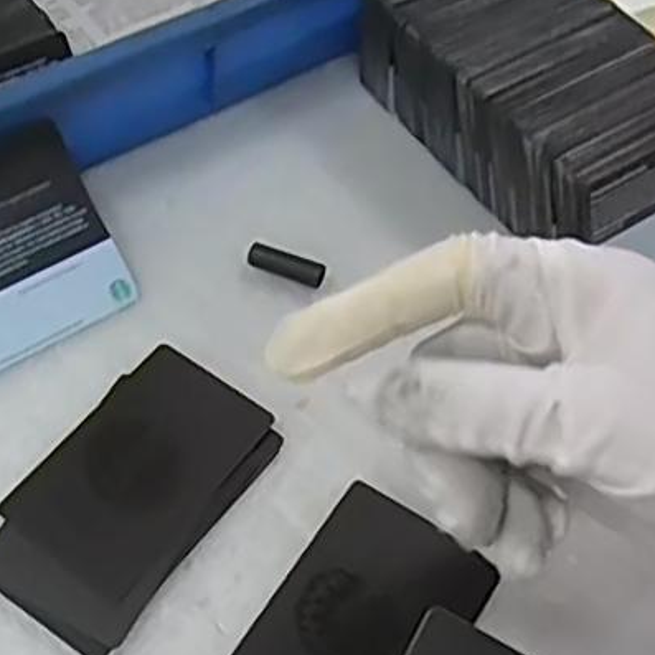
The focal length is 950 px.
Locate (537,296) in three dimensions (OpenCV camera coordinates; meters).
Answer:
(0.050, -0.008, 0.233)

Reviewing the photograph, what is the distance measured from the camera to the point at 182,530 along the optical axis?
307mm

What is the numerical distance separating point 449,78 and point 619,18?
0.075 meters

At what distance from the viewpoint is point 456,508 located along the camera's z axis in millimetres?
229

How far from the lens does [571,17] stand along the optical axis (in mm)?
401

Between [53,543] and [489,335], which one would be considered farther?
[53,543]

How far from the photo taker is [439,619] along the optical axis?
0.717 ft

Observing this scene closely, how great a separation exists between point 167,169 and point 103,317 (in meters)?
0.082

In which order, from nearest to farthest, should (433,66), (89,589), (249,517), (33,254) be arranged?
1. (89,589)
2. (249,517)
3. (33,254)
4. (433,66)

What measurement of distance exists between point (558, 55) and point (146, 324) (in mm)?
195

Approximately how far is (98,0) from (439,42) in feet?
0.593

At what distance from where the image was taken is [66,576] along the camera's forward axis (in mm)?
292

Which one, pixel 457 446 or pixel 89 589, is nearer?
pixel 457 446

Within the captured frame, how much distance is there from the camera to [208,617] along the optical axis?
298mm

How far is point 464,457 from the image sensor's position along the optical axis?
0.232 m

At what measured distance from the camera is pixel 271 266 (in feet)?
1.227

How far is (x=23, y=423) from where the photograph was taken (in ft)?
1.090

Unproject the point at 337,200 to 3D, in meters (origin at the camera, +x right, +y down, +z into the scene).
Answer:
(0.004, -0.054, 0.404)

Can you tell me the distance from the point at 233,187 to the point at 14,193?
0.093 metres

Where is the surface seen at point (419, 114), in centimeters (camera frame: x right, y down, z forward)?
(3.9, -9.1, 41.3)

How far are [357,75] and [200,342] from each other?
0.532ft

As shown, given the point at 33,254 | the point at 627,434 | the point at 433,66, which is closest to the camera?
the point at 627,434

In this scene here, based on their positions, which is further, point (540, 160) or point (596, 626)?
point (540, 160)
